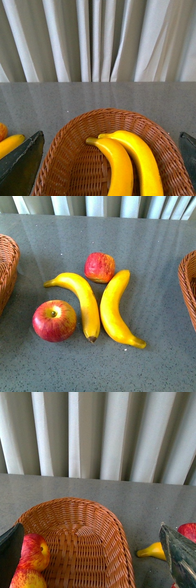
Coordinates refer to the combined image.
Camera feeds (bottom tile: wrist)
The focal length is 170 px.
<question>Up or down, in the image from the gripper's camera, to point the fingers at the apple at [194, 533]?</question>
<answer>Down</answer>
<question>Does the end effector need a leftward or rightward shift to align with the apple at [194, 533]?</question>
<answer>Right</answer>
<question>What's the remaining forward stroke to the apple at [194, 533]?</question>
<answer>183 mm</answer>
